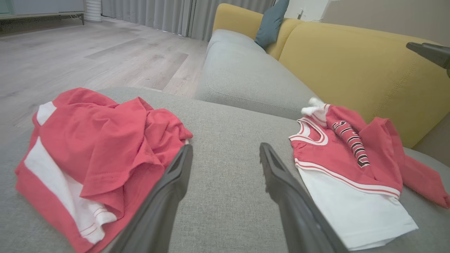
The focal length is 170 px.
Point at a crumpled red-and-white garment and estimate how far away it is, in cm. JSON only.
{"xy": [91, 147], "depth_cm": 17.3}
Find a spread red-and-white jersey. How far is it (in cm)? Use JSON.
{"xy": [337, 158], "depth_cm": 30.1}
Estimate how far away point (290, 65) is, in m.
1.259
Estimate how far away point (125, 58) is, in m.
1.541
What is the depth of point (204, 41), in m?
3.158
